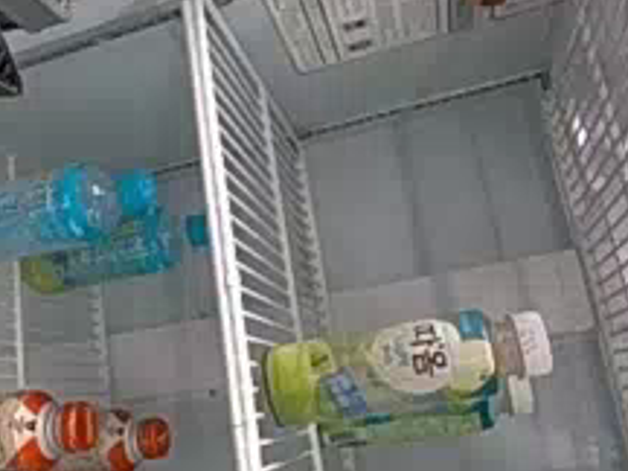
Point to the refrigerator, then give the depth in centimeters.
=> 420,106, 73.5 cm
